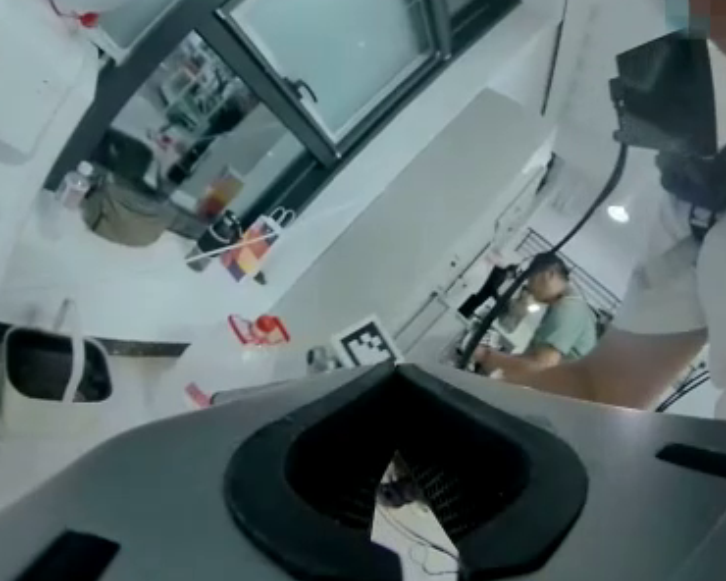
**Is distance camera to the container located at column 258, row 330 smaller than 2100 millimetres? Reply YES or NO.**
YES.

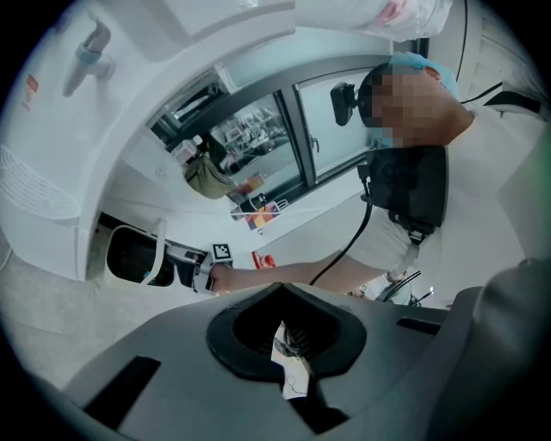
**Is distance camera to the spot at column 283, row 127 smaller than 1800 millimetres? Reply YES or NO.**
YES.

